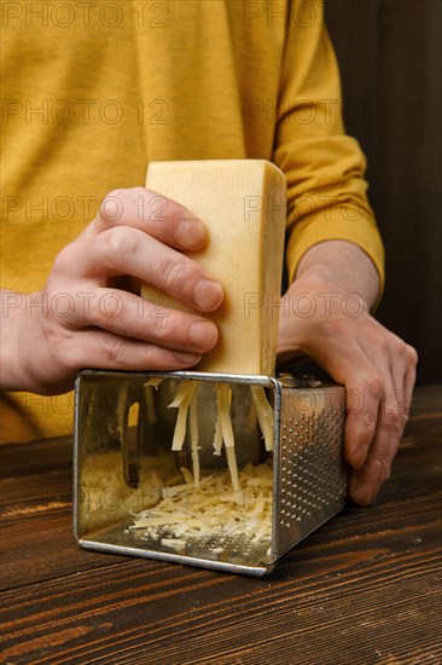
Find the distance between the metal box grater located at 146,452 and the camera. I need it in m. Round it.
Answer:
0.69 m
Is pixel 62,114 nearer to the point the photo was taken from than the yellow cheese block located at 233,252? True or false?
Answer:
False
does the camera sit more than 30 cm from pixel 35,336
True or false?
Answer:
True
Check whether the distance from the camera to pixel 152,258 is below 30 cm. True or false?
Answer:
False
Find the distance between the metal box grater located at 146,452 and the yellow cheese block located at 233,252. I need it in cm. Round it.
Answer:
16 cm
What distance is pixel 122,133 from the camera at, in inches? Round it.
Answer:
35 in
